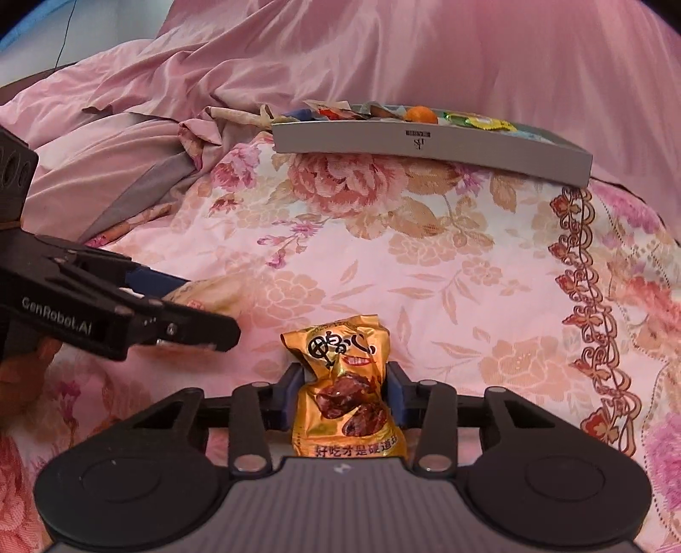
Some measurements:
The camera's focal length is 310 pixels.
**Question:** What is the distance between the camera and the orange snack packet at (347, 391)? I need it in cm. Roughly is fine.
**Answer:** ~12 cm

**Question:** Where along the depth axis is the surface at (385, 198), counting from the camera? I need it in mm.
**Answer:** ~315 mm

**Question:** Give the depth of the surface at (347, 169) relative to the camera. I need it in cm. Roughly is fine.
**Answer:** ~33 cm

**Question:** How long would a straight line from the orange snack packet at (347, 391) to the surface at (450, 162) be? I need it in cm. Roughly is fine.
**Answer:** ~26 cm

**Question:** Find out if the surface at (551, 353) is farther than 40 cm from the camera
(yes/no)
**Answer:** No

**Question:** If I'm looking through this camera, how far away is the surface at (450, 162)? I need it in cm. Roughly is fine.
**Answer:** ~28 cm

